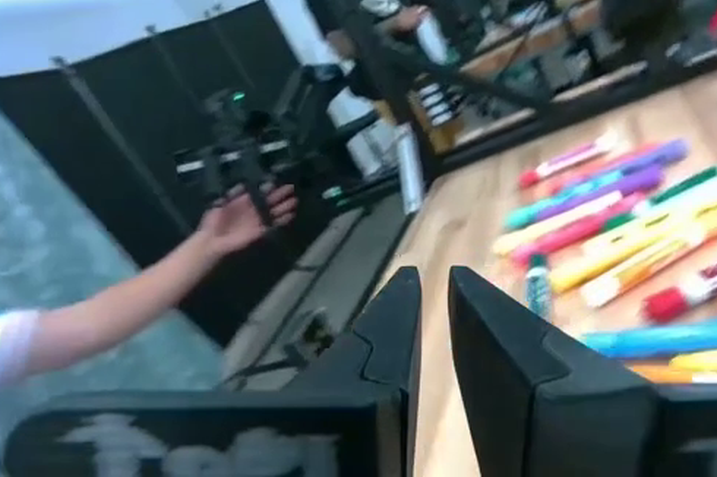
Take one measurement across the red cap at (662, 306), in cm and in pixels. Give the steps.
Actual size ≈ 2.7 cm
Endpoints: (645, 315), (684, 295)
Apparent size = √((684 − 645)² + (315 − 295)²) = 44 px
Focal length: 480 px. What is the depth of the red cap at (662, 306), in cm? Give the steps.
Depth = focal length × actual size ÷ apparent size = 480 × 2.7 ÷ 44 = 29.5 cm
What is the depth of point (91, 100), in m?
2.216
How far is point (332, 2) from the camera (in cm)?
72.0
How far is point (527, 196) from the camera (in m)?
0.564
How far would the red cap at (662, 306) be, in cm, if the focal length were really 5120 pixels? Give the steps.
Depth = focal length × actual size ÷ apparent size = 5120 × 2.7 ÷ 44 = 314.2 cm
